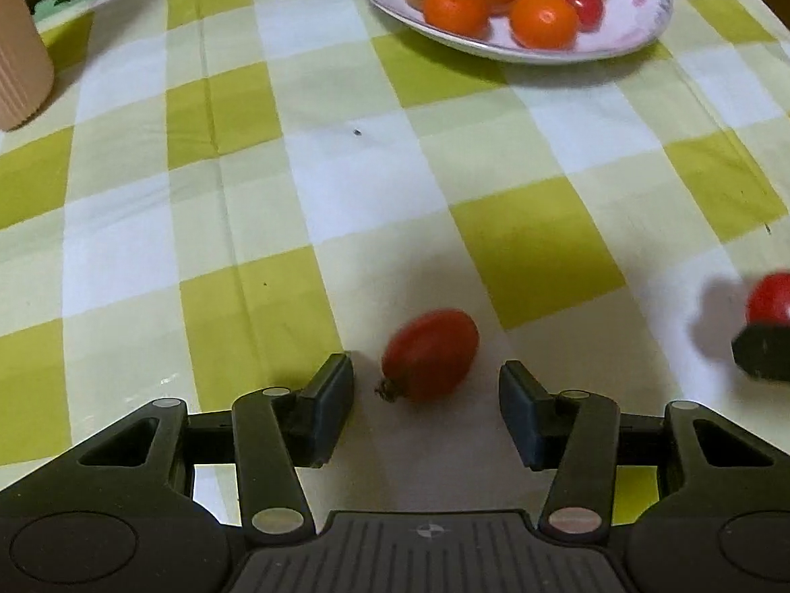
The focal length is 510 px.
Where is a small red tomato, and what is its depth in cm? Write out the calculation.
Position in the image: (429, 355)
Endpoints: (383, 355), (474, 355)
Size in the image = 474 − 383 = 91 px
True size ≈ 2.9 cm
Distance = focal length × true size ÷ size in the image = 510 × 2.9 ÷ 91 = 16.3 cm
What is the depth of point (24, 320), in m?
0.164
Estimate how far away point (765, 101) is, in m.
0.250
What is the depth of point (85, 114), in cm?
21.9
